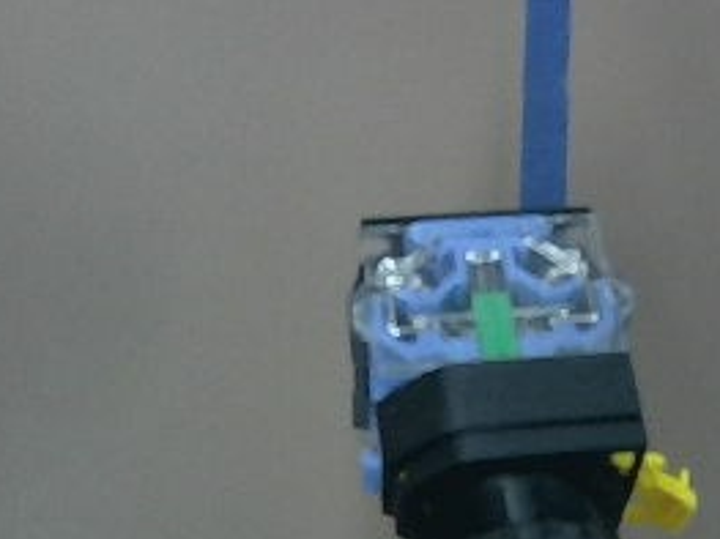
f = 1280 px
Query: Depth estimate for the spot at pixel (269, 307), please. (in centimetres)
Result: ~26.0 cm
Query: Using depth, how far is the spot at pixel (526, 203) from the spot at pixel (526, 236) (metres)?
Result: ~0.101 m
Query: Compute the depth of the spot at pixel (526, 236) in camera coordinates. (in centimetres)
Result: ~16.9 cm
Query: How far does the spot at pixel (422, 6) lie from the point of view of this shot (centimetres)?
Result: ~27.6 cm
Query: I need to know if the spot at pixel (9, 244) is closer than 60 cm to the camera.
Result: Yes
